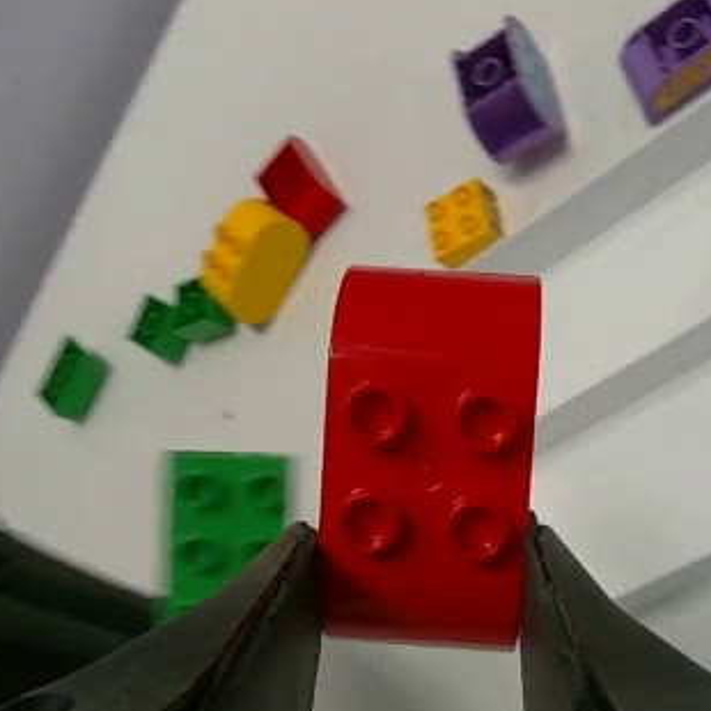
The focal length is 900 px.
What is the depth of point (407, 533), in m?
0.137
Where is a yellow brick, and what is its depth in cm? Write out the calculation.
Location: (464, 216)
Edge pixels: (431, 239), (497, 207)
Span in pixels = √((497 - 431)² + (239 - 207)²) = 73 px
True span ≈ 3.5 cm
Distance from the camera = focal length × true span / span in pixels = 900 × 3.5 / 73 = 43.2 cm
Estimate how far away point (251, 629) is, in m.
0.098
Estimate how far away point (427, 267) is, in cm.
46.0
